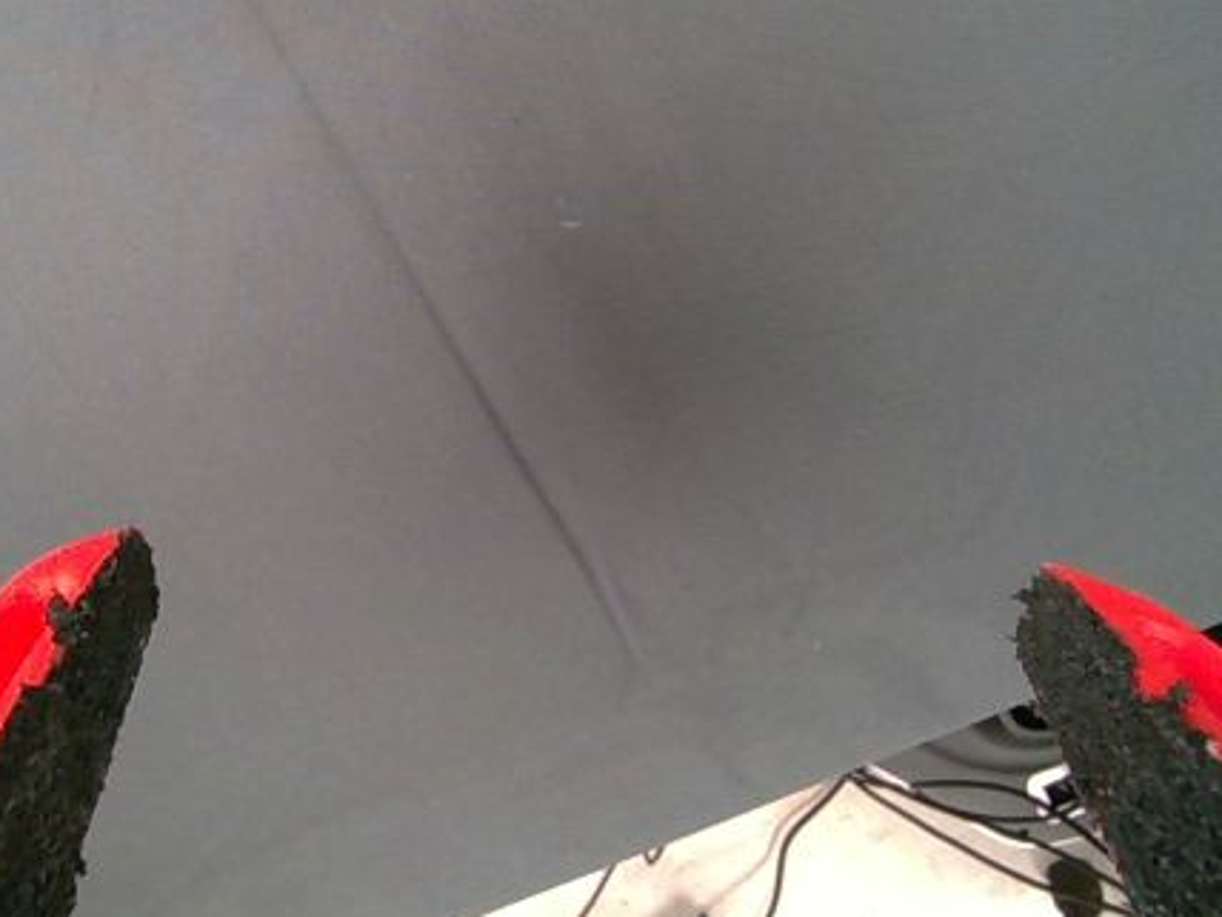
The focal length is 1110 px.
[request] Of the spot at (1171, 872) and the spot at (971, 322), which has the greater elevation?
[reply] the spot at (1171, 872)
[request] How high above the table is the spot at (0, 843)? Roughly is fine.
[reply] 22 centimeters
